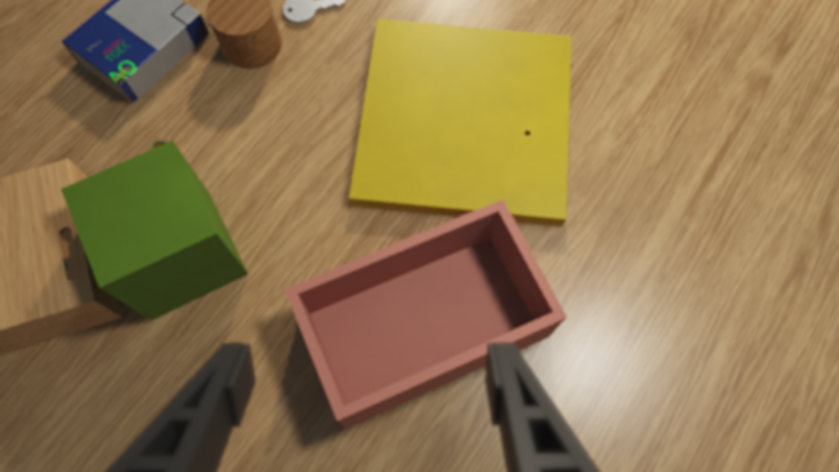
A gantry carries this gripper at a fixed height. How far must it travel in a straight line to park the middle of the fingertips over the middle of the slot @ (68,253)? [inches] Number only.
8.1
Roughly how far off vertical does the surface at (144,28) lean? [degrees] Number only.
90
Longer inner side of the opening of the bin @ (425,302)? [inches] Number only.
4.6
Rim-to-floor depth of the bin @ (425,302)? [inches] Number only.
1.5
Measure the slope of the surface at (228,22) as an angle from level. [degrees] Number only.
0
